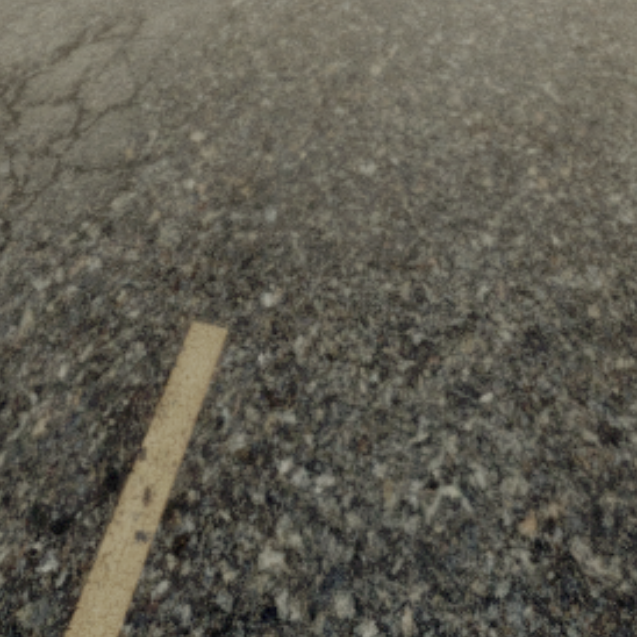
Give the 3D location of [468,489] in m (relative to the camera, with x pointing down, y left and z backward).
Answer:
(0.63, -0.55, -3.13)

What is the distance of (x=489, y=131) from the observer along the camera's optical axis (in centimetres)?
456

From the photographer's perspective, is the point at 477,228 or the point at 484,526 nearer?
the point at 484,526

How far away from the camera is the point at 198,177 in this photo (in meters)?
4.12

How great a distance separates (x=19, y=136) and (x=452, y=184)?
8.54ft

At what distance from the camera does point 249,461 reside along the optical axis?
10.2ft

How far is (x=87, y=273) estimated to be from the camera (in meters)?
3.63

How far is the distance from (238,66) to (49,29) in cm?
156

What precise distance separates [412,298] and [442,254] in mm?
350

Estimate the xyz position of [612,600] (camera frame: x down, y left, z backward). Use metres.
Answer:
(0.94, -0.98, -2.95)

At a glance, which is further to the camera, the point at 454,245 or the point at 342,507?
the point at 454,245

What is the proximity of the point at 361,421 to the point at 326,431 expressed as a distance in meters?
0.15

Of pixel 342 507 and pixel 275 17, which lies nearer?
pixel 342 507

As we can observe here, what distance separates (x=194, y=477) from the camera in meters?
3.03

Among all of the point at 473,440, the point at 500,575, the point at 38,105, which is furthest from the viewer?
the point at 38,105

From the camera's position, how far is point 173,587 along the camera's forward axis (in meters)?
2.78

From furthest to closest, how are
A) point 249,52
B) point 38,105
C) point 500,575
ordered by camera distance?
1. point 249,52
2. point 38,105
3. point 500,575

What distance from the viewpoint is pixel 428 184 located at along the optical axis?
4.22m

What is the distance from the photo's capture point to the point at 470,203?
163 inches

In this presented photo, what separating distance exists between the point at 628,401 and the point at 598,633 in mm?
997

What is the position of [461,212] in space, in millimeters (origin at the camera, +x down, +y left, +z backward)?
(-588, -741, -4096)

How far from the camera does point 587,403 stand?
3.44 m

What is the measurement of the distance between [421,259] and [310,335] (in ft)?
2.50
